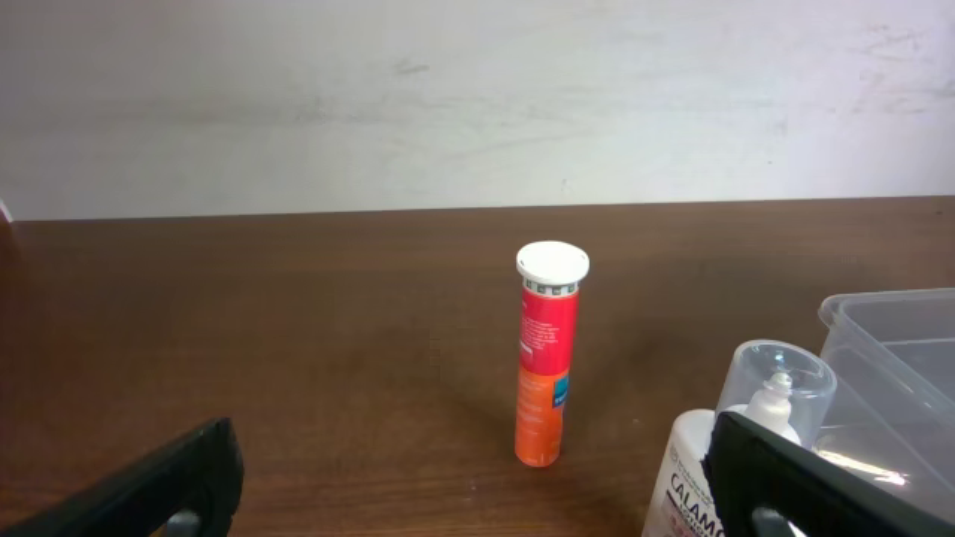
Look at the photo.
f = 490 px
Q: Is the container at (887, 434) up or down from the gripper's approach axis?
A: Down.
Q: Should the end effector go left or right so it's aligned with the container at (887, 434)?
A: Right.
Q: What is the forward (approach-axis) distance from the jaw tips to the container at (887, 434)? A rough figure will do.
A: About 11 centimeters.
